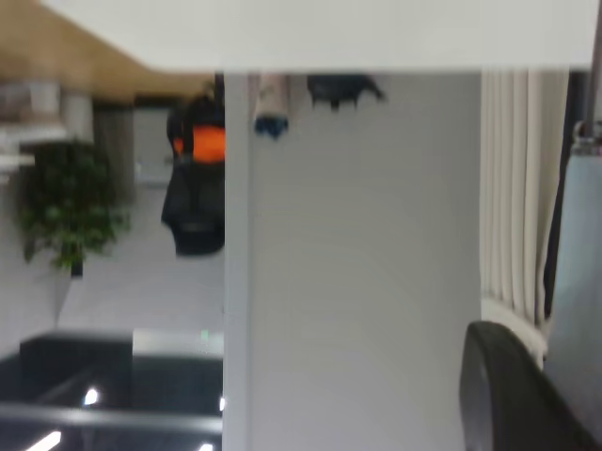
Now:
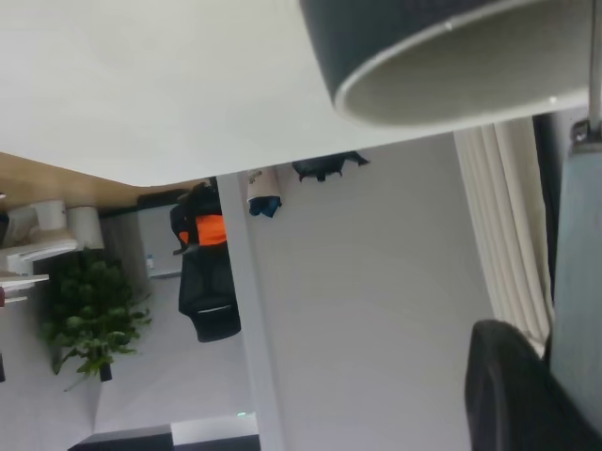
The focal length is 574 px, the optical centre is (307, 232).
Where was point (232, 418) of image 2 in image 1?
[195, 337]
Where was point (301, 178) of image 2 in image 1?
[314, 102]
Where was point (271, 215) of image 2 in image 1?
[275, 137]
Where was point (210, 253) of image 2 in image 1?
[201, 170]
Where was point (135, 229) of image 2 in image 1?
[129, 131]
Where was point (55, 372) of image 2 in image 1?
[27, 260]
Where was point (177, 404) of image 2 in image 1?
[144, 312]
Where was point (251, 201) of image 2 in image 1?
[258, 117]
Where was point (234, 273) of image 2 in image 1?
[227, 190]
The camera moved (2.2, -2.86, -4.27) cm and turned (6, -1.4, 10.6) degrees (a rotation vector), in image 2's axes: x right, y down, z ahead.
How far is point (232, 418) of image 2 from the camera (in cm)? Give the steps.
Match in image 1: (195, 337)
Lens distortion: small
Corrected for the turn = (195, 337) rotated by (-6, 1.4, -10.6) degrees = (234, 418)
Disparity in x = 234 - 232 = 2 px, too small to triangulate
Depth ~ 406.0 cm
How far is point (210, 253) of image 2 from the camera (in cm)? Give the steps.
Match in image 1: (201, 170)
Lens distortion: small
Corrected for the turn = (201, 170) rotated by (-6, 1.4, -10.6) degrees = (212, 249)
Disparity in y = 249 - 253 = -4 px, too small to triangulate
Depth ~ 324.2 cm
